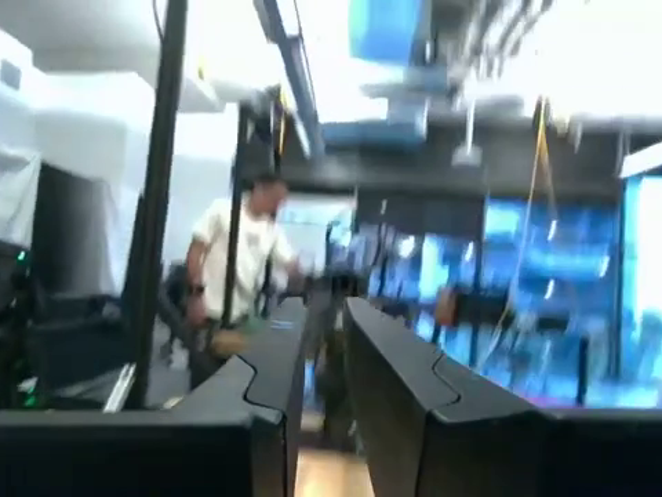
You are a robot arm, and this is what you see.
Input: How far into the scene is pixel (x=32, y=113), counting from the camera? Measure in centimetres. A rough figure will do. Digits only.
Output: 316
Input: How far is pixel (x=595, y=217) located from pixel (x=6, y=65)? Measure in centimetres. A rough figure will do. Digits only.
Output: 448
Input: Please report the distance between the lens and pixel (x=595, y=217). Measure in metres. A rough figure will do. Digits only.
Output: 3.69
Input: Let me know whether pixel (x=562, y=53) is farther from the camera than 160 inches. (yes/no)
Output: no
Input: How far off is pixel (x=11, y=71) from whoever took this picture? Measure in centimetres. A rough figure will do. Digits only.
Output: 291
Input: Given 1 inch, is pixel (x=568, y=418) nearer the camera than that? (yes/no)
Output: no
